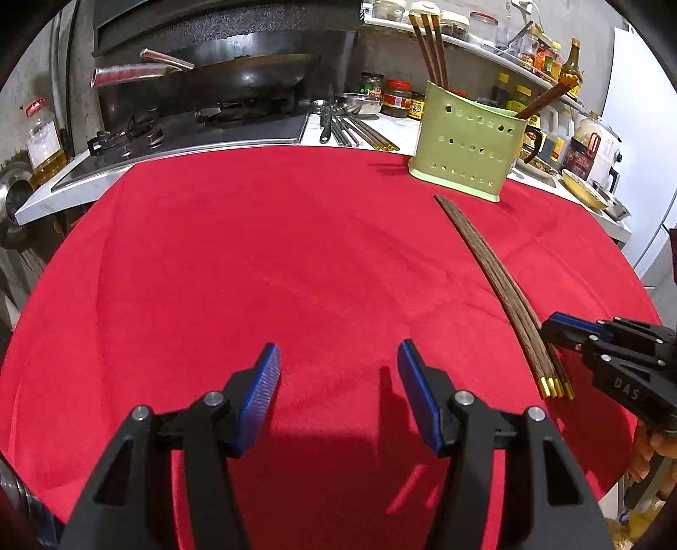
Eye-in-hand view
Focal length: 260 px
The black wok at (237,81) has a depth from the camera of 14 inches.
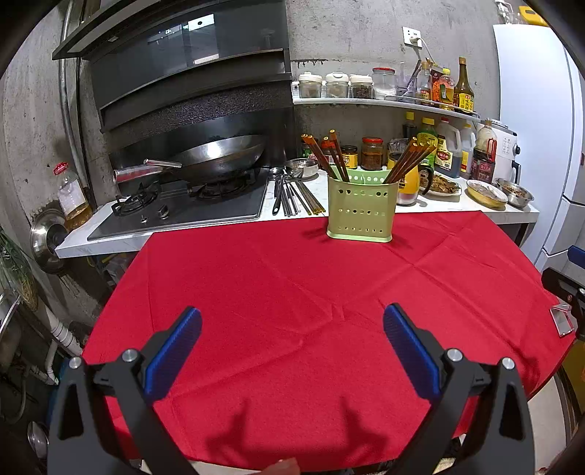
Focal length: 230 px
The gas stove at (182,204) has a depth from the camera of 27 inches.
